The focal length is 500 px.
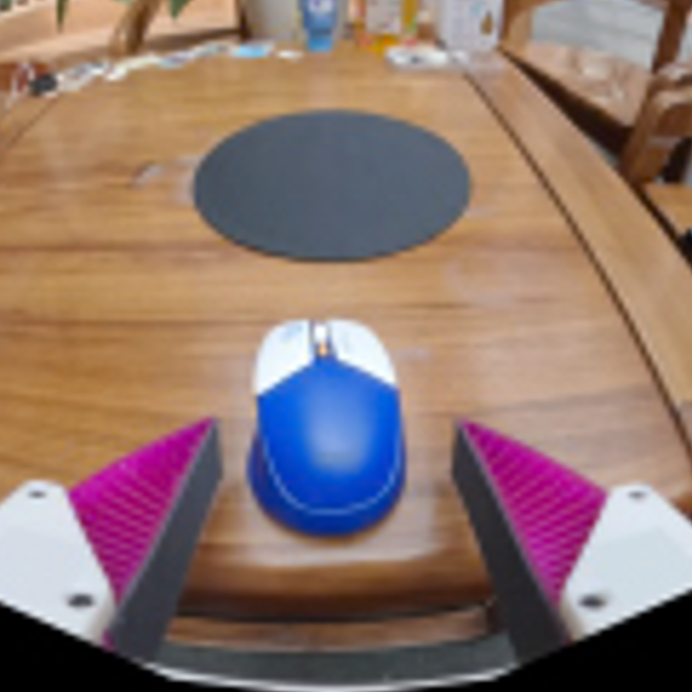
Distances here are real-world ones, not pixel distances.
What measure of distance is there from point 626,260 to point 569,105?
0.82m

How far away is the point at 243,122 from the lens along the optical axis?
42.5 centimetres

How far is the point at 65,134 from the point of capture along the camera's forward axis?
1.393 feet

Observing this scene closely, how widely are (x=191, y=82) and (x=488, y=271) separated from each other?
42.1 centimetres

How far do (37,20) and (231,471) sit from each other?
96.96 inches

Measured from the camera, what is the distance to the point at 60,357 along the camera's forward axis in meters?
0.25

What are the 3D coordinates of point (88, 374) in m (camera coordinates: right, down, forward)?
(-0.135, 0.020, 0.242)

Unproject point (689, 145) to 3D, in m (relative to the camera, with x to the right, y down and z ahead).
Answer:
(0.997, -0.511, 1.096)

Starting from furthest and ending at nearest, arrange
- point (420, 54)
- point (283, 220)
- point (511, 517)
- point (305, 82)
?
point (420, 54)
point (305, 82)
point (283, 220)
point (511, 517)

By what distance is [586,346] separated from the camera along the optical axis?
0.26 metres

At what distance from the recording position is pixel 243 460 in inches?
8.54

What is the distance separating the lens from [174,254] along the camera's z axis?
305mm

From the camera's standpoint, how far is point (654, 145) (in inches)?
24.21

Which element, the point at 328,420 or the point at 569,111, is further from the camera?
the point at 569,111

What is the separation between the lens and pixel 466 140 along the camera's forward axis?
40.2 centimetres

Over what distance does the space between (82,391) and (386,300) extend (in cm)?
17.3

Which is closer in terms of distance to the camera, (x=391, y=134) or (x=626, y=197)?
(x=626, y=197)

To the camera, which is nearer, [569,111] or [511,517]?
[511,517]

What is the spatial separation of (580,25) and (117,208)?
373.8 cm

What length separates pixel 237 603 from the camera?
18.7cm

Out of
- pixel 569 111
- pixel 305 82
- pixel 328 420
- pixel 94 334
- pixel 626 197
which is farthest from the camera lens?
pixel 569 111

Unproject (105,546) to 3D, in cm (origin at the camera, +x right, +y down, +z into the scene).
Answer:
(-4.9, 4.5, 9.0)

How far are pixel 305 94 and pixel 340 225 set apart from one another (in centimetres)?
23.6
